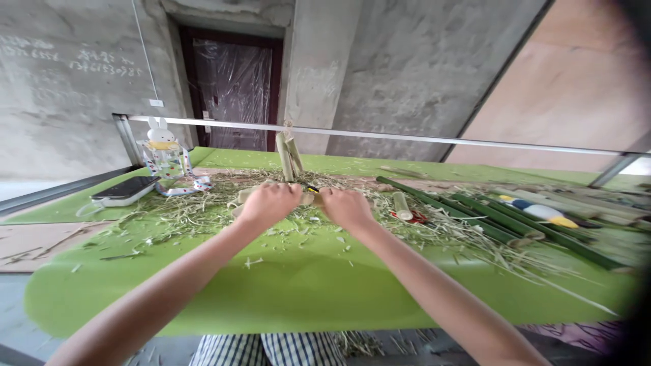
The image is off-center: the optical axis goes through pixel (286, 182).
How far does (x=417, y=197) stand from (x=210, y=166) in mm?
894

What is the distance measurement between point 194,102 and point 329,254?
7.576ft

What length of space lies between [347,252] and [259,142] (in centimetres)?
212.2

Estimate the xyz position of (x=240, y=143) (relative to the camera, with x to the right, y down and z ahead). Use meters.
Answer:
(-0.629, -0.709, 2.207)

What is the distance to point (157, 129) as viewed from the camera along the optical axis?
52.3 centimetres

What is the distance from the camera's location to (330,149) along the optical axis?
232.7 centimetres

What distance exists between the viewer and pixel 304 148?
176.9cm

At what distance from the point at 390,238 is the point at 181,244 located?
0.348 metres

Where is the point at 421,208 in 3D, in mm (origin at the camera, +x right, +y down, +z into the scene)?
(436, 112, 524)

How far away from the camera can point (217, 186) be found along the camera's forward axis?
54.0cm

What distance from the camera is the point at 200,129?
6.669 ft

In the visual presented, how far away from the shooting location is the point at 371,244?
245 mm

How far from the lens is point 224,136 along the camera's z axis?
2159mm

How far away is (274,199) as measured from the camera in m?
0.241

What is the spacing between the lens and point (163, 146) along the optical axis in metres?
0.537

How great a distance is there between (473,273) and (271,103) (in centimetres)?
213.2

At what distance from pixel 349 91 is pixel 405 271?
96.74 inches

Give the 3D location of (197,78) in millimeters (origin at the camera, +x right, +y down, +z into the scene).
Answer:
(-933, -1438, 1692)
